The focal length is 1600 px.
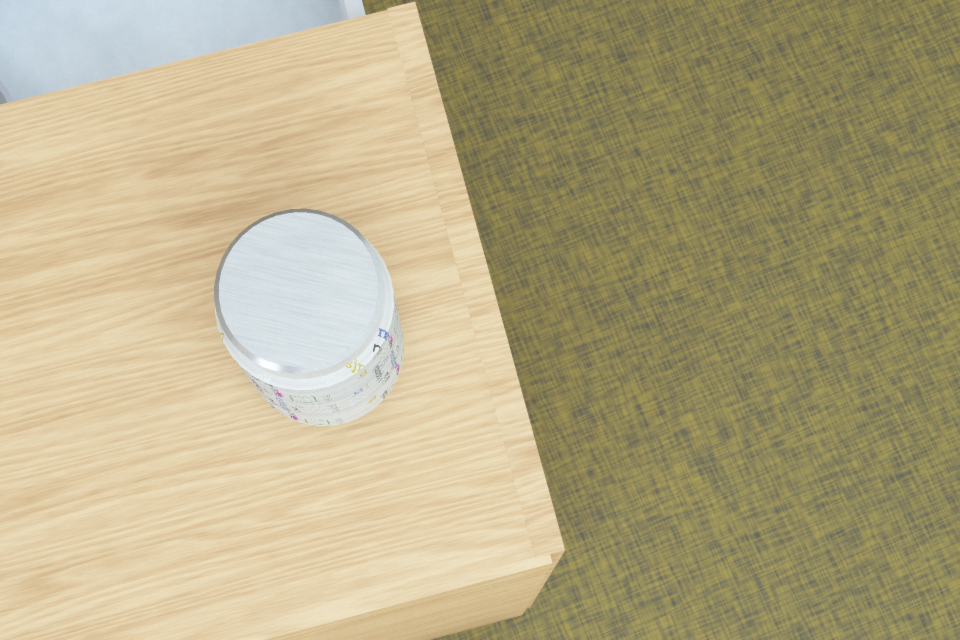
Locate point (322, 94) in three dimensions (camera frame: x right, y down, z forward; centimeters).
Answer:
(-6.7, -9.6, 68.5)

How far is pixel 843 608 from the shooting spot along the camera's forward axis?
1096 millimetres

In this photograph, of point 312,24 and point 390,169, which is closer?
point 390,169

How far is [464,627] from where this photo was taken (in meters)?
1.043

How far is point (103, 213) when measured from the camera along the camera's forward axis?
0.674 m

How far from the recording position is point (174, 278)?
667 millimetres

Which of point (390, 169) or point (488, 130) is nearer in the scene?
point (390, 169)

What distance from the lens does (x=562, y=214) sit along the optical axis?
1.159m

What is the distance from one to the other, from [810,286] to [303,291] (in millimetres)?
661

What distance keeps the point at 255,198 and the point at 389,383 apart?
0.103m

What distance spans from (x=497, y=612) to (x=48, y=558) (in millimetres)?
370

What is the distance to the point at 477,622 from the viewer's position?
1019mm

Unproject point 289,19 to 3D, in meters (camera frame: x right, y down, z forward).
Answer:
(-0.101, -0.160, 0.852)

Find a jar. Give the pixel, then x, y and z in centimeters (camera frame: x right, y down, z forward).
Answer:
[310, 316], at (-5.9, -0.1, 55.5)

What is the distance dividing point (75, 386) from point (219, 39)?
10.33 inches

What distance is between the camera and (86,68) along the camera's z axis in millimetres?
846

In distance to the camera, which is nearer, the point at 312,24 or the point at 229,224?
the point at 229,224

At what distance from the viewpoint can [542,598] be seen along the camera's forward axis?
3.601 ft
